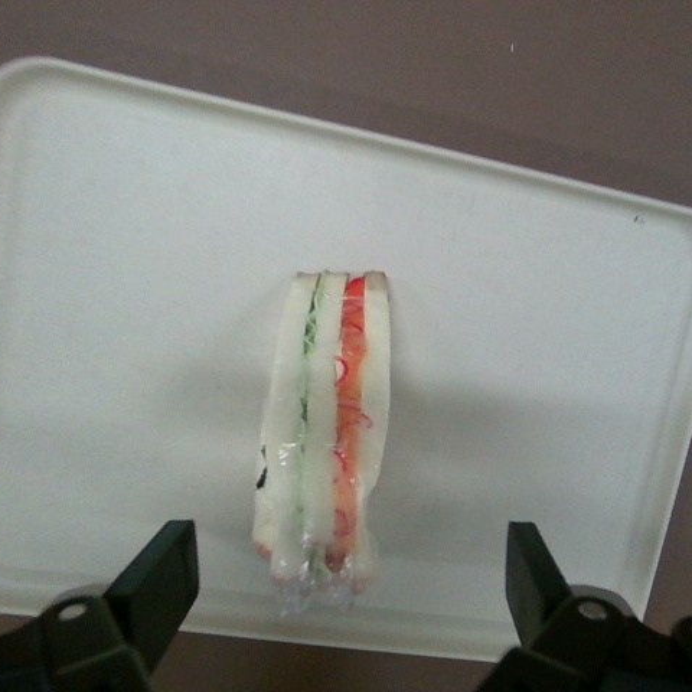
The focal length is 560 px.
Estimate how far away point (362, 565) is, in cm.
22.7
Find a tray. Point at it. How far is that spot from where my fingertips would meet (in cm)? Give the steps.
Where the fingertips would meet: at (356, 532), depth ≈ 16.3 cm
Tray: at (107, 287), depth ≈ 26.8 cm
Forward = object depth − fingertip depth = 26.8 − 16.3 = 10.5 cm
Right of the fingertips ≈ -12.8 cm
Down from the fingertips ≈ -8.4 cm
Straight-line distance = √(forward² + right² + down²) = √(10.5² + (-12.8)² + (-8.4)²) = 18.6 cm
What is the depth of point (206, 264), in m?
0.272
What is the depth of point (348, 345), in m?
0.231
